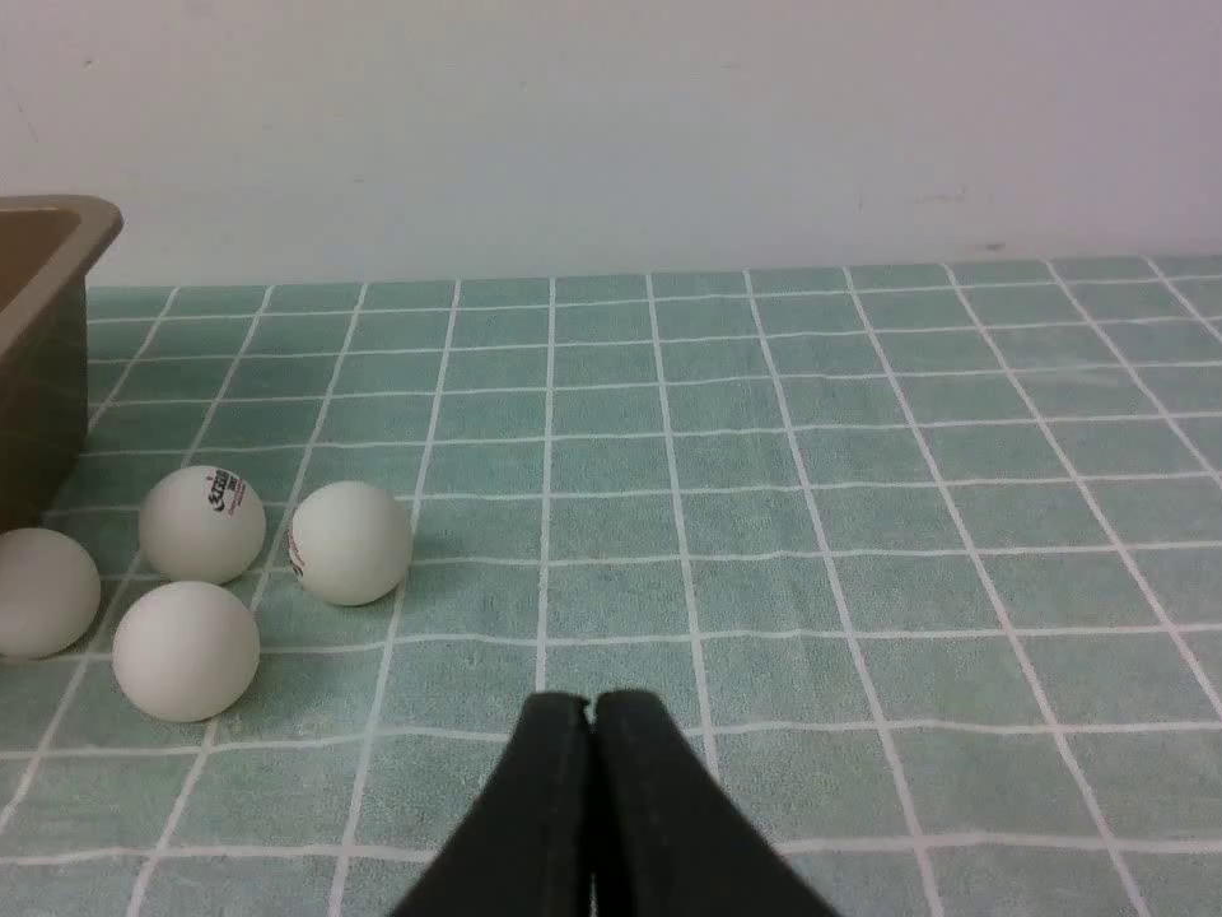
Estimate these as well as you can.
Give me the width of the ball at x=185, y=634, please. I need it in centimetres.
Answer:
4.0 cm
I'd like the distance from the camera to the ball at x=185, y=634. I need it in centimetres.
Answer:
32.3 cm
